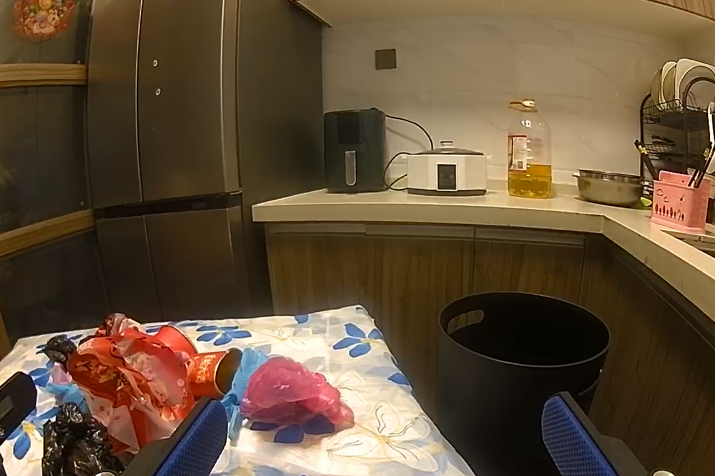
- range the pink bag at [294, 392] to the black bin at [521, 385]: 225 millimeters
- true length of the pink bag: 93 millimeters
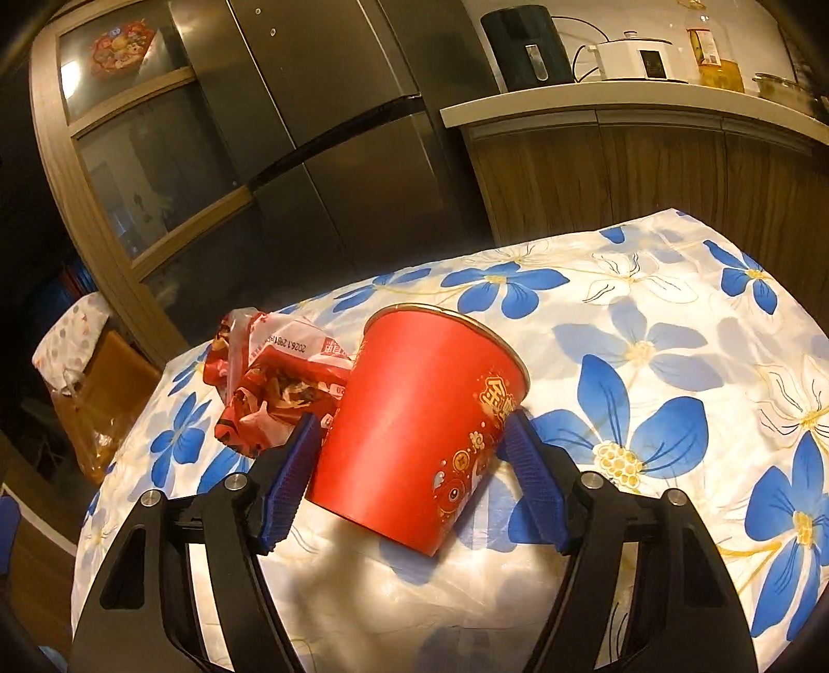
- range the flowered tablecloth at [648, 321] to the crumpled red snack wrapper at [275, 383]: 217 millimeters
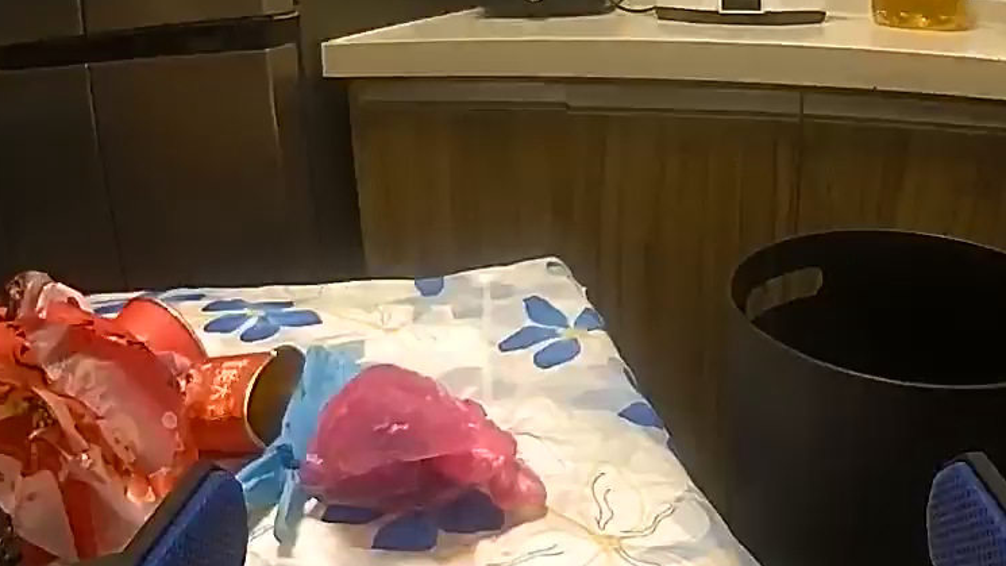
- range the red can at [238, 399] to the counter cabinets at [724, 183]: 739 millimeters
